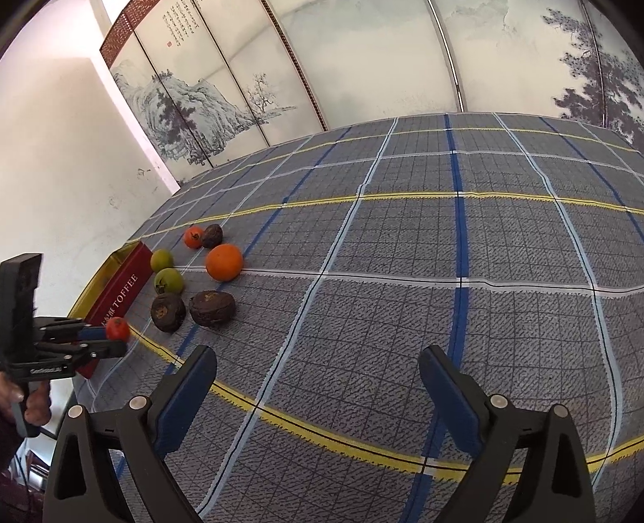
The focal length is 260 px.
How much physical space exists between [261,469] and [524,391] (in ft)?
0.475

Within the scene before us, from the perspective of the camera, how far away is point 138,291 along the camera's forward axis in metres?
0.324

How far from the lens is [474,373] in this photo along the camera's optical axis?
10.4 cm

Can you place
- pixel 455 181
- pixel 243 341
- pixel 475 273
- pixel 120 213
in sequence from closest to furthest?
pixel 475 273, pixel 243 341, pixel 455 181, pixel 120 213

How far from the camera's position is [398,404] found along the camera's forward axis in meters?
0.111

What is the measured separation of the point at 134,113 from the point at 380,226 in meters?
2.089

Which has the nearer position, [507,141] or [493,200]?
[493,200]

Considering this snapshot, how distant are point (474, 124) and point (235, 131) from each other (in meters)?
1.266

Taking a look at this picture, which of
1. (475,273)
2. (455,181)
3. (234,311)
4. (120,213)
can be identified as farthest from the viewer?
(120,213)

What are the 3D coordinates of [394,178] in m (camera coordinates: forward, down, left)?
(0.275, -0.095, -0.082)

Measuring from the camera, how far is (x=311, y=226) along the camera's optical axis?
0.855ft

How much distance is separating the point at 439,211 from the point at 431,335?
0.120m

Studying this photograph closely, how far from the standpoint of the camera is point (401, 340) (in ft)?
0.450

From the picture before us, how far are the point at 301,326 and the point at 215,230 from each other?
200 mm

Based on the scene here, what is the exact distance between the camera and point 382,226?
0.220 metres

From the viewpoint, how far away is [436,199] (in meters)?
0.221

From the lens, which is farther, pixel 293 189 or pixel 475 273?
pixel 293 189

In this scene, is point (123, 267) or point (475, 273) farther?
point (123, 267)

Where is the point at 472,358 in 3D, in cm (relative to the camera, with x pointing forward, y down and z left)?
(11.1, 4.9, -7.9)

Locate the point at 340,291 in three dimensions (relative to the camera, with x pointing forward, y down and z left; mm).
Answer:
(181, 21, -13)

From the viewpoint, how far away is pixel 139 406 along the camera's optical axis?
5.5cm

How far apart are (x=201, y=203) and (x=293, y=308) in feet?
1.402

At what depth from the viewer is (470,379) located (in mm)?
71
